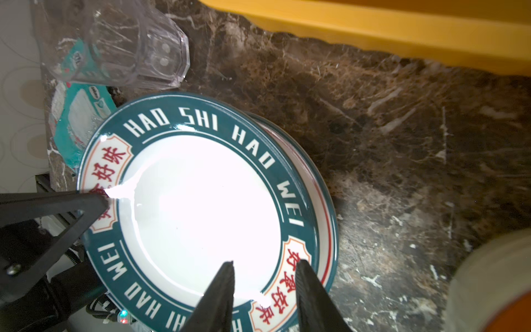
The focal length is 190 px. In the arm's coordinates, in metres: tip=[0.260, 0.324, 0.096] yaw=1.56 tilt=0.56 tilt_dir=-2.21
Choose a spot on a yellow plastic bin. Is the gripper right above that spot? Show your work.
Yellow plastic bin: at (476, 33)
Spot straight below the gripper: (291, 231)
Error right in the picture ≈ 0.070 m
Error up in the picture ≈ 0.094 m
Picture right, in the arm's axes = (cos(yaw), sin(yaw)) = (cos(1.56), sin(1.56)) = (0.011, 1.000)
Picture up, in the arm's axes = (-sin(yaw), cos(yaw)) = (-1.000, 0.011)
Move = error right · picture right + error up · picture up = 0.070 · (0.011, 1.000) + 0.094 · (-1.000, 0.011) = (-0.093, 0.071) m
Target = tip + move = (0.260, 0.324) + (-0.093, 0.071) = (0.167, 0.395) m
Length of the move = √((-0.093)² + 0.071²) = 0.117 m
Lined up (within 0.02 m)? 0.117 ≥ 0.02, so no
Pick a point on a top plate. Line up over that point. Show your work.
Top plate: at (202, 183)
Spot straight below the gripper: (291, 231)
Error right in the picture ≈ -0.075 m
Error up in the picture ≈ 0.026 m
Picture right, in the arm's axes = (cos(yaw), sin(yaw)) = (cos(1.56), sin(1.56)) = (0.011, 1.000)
Picture up, in the arm's axes = (-sin(yaw), cos(yaw)) = (-1.000, 0.011)
Move = error right · picture right + error up · picture up = -0.075 · (0.011, 1.000) + 0.026 · (-1.000, 0.011) = (-0.027, -0.075) m
Target = tip + move = (0.260, 0.324) + (-0.027, -0.075) = (0.233, 0.249) m
Length of the move = √((-0.027)² + (-0.075)²) = 0.080 m
Lined up already (within 0.02 m)? 0.080 ≥ 0.02, so no
